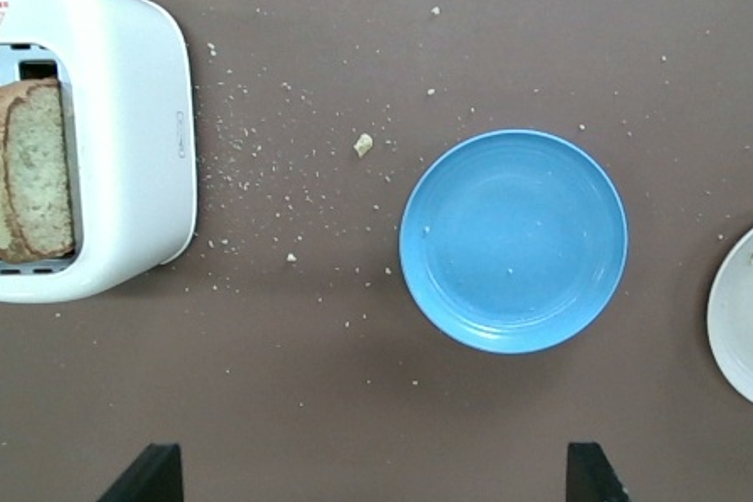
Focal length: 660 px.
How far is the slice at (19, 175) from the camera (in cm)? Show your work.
Actual size ≈ 10.3 cm
Opposite edges: (11, 83), (28, 259)
Size in pixels = √((28 − 11)² + (259 − 83)²) = 177 px
Distance = focal length × actual size ÷ size in pixels = 660 × 10.3 ÷ 177 = 38.4 cm
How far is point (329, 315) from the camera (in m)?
0.598
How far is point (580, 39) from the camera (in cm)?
56.2
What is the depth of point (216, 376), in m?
0.607
